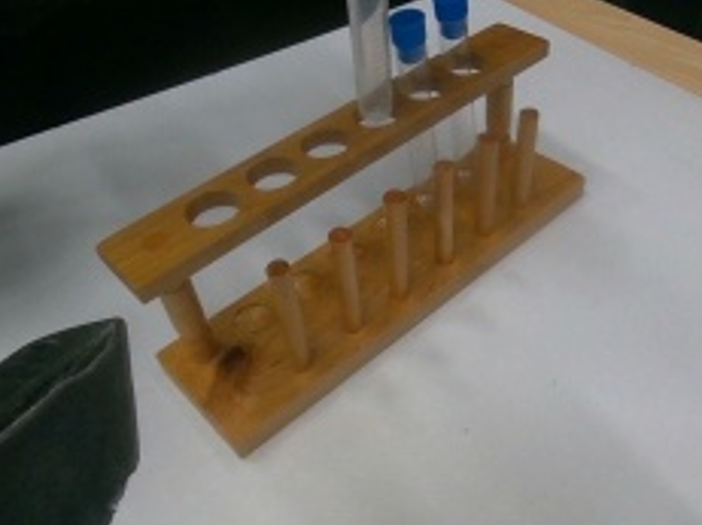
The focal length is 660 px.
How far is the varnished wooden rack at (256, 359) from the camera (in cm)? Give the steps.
Physical size ≈ 20.6 cm
Edges: (160, 354), (534, 145)
Apparent size = √((534 − 160)² + (354 − 145)²) = 428 px
Distance = focal length × physical size / apparent size = 660 × 20.6 / 428 = 31.8 cm
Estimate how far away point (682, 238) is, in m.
0.352
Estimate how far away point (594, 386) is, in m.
0.291
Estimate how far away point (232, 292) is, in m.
0.351
